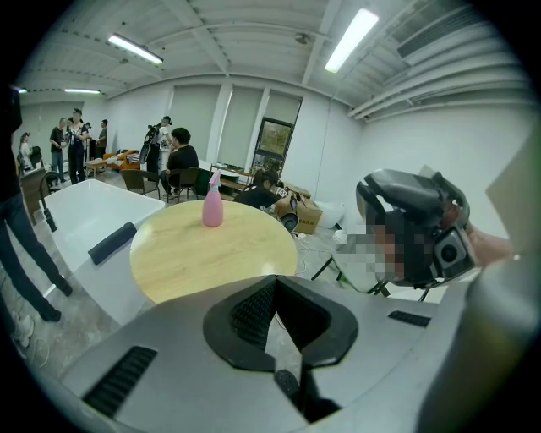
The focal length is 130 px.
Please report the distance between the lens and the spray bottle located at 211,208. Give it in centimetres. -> 41.8 cm
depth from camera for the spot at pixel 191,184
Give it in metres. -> 1.636 m
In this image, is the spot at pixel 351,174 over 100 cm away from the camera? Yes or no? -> Yes
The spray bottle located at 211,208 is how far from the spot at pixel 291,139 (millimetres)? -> 2671 mm
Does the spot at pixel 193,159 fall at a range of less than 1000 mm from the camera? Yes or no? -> No
